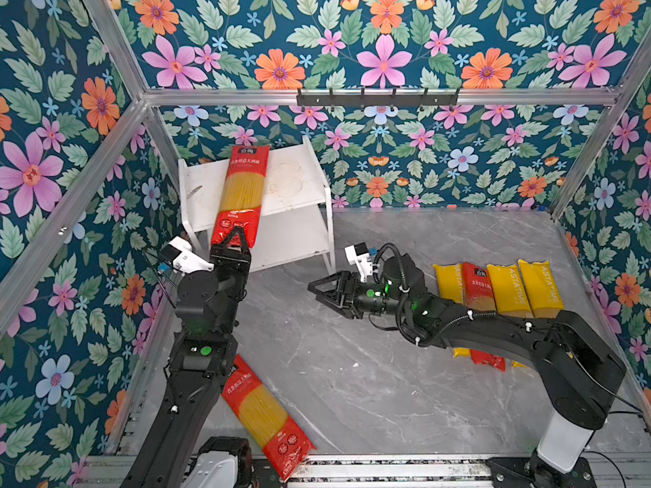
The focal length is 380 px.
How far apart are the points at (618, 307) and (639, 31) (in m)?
0.664
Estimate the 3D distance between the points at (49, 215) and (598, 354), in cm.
91.7
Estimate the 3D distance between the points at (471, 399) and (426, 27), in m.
0.841
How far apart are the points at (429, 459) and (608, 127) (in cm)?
93.6
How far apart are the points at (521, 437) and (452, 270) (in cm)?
42.7
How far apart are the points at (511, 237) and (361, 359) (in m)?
0.604
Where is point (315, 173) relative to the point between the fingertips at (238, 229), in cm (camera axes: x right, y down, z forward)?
13.7, -12.5, 9.6
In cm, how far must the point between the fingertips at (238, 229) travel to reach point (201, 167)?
23.0
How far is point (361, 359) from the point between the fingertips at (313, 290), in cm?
26.0
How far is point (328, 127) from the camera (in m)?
1.040
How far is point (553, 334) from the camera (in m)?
0.514
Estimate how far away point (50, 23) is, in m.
0.697
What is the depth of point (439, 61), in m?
0.893
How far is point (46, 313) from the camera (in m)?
0.700
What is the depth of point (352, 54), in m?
0.879
